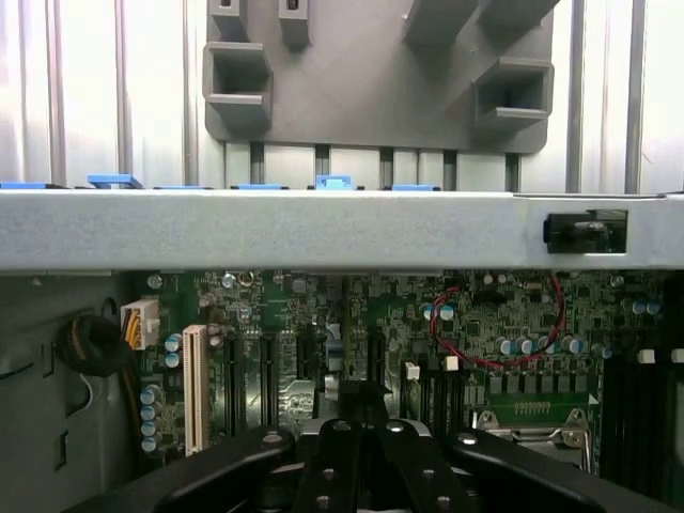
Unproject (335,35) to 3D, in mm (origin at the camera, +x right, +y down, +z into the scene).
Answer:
(-4, -134, 249)

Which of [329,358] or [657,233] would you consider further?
[329,358]

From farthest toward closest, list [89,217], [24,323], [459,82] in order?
[459,82] → [24,323] → [89,217]

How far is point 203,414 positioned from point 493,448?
18.3 cm

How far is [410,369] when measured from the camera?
228 millimetres

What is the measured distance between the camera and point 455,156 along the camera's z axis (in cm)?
26.4

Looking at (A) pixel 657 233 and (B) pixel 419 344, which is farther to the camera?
(B) pixel 419 344

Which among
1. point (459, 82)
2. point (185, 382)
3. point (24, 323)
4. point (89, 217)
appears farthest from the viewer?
point (459, 82)

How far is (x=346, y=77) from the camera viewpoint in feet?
0.82

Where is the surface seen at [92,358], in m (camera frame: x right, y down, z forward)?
(-0.106, 0.042, 0.178)

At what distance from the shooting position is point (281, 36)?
24.7cm

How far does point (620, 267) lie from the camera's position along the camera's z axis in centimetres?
9.6

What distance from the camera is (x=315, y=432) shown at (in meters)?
0.11

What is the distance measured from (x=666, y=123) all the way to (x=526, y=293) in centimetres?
14.9

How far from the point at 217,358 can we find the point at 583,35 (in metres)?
0.30

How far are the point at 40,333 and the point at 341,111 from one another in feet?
0.62

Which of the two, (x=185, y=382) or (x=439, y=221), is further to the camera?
(x=185, y=382)

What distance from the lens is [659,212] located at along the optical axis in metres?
0.10

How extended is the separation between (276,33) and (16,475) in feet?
0.81

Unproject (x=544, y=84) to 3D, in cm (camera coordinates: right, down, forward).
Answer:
(10.7, -9.3, 21.9)

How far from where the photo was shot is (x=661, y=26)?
26.6 cm

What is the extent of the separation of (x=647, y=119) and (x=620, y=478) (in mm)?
226

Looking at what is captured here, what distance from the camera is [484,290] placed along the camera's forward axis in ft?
0.80
